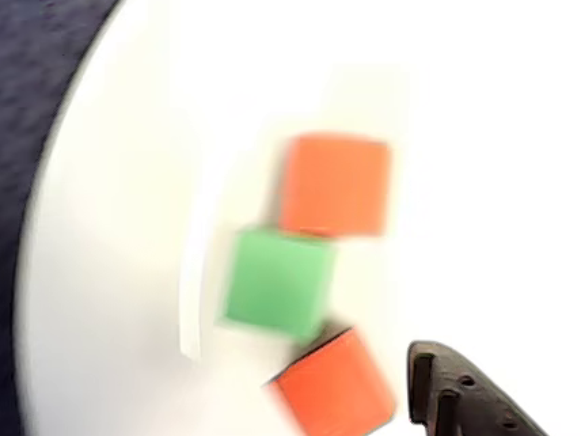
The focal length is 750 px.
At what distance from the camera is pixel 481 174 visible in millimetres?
173

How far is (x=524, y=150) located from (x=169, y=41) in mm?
88

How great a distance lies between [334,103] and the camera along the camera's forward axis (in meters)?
0.177

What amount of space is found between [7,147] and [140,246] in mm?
42

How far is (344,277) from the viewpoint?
0.573 feet

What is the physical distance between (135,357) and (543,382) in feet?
0.316

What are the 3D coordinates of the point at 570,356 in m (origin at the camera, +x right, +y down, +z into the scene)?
(0.067, 0.034, 0.167)

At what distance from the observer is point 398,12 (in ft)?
0.574

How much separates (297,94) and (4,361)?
9.7cm

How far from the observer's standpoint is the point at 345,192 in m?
0.152

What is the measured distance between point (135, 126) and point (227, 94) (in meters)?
0.023

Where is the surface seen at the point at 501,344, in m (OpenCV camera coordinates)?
(0.050, 0.030, 0.169)

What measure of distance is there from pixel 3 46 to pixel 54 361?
0.250ft

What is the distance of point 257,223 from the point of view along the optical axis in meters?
0.171

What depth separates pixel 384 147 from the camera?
0.151 m

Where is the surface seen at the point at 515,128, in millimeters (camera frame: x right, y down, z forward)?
(54, -22, 173)

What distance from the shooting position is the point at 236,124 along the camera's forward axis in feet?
0.565

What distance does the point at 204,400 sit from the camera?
0.558 ft
